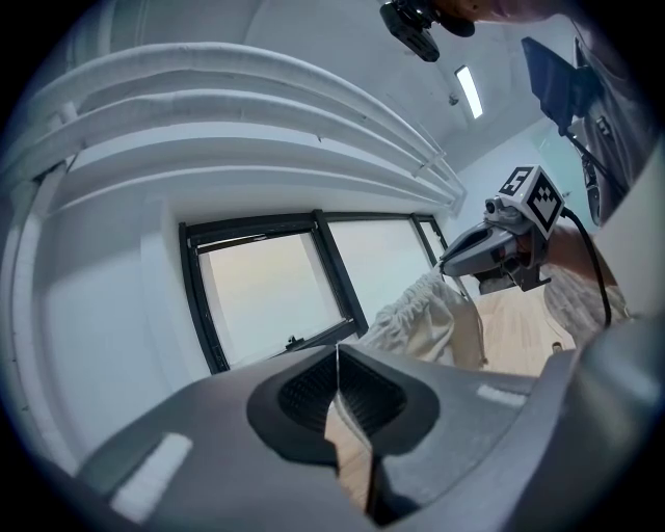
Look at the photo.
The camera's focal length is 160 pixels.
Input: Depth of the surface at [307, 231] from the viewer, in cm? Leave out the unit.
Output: 110.0
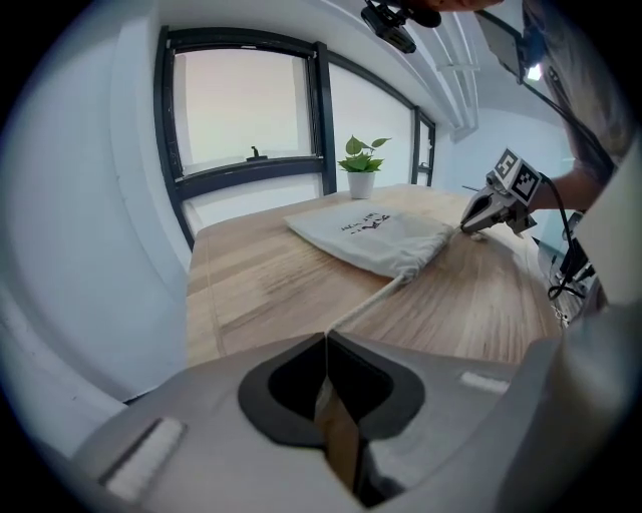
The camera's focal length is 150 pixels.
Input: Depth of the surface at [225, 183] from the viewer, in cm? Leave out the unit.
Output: 62.2
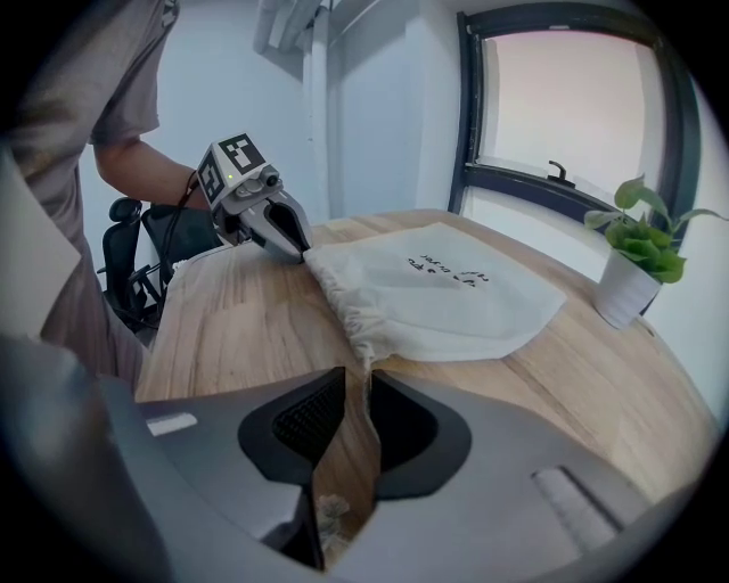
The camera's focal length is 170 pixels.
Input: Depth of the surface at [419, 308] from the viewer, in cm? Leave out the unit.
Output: 14.2
